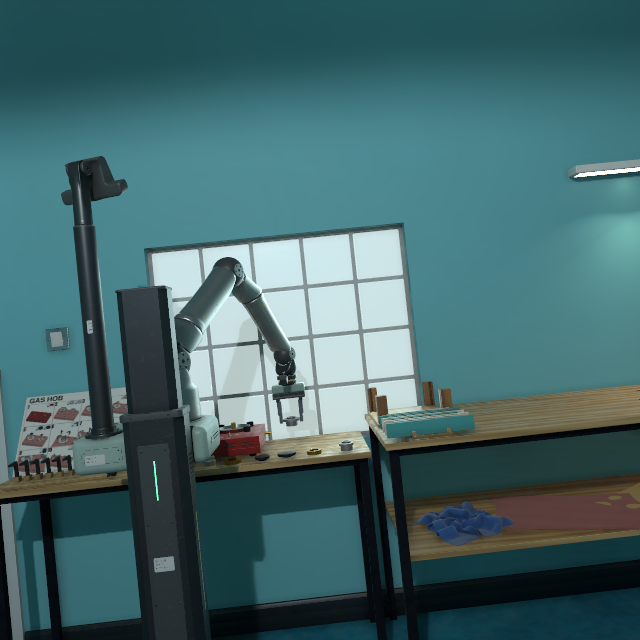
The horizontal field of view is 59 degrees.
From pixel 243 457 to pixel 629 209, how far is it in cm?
177.2

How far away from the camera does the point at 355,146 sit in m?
2.207

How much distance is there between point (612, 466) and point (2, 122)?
107.65 inches

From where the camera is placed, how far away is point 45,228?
7.123 feet

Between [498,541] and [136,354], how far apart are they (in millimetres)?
1176

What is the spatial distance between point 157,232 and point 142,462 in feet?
3.733

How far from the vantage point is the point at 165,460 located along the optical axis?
1289 mm

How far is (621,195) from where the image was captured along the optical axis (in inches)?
87.65

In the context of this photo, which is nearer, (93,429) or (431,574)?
(93,429)

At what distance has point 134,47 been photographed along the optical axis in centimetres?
219.6

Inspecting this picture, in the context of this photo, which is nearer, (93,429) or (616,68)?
(93,429)

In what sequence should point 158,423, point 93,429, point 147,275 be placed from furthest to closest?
point 147,275
point 93,429
point 158,423

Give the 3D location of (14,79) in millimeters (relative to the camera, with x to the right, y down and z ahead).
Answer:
(-1190, -937, 2182)

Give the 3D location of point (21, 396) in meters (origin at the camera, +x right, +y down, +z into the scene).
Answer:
(-1.147, 0.294, 2.153)

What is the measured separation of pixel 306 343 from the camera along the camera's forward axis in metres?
2.217

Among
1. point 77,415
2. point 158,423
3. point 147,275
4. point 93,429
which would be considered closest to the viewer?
point 158,423

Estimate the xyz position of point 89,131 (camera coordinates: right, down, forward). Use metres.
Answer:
(-0.899, -0.735, 2.184)

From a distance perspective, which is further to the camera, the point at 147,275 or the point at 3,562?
the point at 147,275

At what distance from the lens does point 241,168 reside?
2.194 m

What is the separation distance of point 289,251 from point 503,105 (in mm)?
1028

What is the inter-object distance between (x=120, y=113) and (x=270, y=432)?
1.367 meters

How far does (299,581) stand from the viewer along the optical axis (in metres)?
2.161

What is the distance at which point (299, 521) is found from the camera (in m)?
2.166
